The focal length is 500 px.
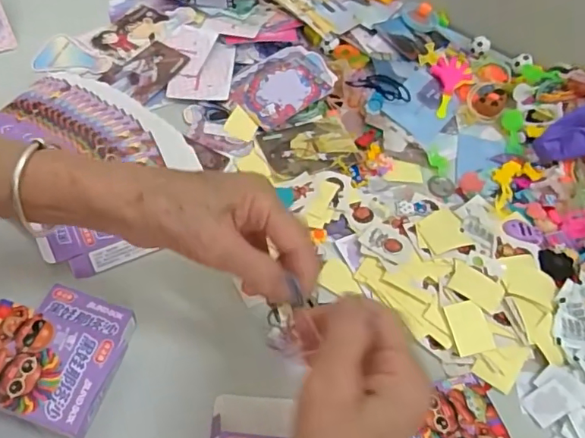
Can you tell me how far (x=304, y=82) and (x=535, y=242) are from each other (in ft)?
0.864

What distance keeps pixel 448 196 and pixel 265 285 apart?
27.0 centimetres

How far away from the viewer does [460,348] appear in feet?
1.304

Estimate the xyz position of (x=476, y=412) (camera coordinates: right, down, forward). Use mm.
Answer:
(126, 135, 356)

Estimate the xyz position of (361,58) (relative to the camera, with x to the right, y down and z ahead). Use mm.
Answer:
(73, -174, 566)

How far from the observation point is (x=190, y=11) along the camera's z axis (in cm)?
55.9

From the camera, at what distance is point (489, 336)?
1.317 ft

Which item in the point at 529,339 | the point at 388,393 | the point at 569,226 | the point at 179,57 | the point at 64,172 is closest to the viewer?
the point at 388,393

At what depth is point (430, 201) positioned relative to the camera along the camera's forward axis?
18.59 inches

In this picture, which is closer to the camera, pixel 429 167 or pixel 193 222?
pixel 193 222

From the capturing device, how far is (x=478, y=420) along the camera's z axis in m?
0.353

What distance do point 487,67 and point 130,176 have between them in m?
0.469

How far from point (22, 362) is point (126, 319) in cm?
7.6

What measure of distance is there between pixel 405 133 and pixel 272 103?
0.138 m

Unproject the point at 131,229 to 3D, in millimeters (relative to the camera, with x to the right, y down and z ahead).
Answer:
(-89, 6, 269)

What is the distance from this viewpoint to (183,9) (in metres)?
0.561

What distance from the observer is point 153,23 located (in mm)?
556

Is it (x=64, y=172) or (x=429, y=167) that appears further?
(x=429, y=167)

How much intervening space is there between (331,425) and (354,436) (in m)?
0.010

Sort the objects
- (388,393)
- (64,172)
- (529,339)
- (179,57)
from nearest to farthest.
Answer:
(388,393) → (64,172) → (529,339) → (179,57)

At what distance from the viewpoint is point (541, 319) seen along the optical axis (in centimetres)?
41.2

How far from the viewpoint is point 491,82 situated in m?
0.573
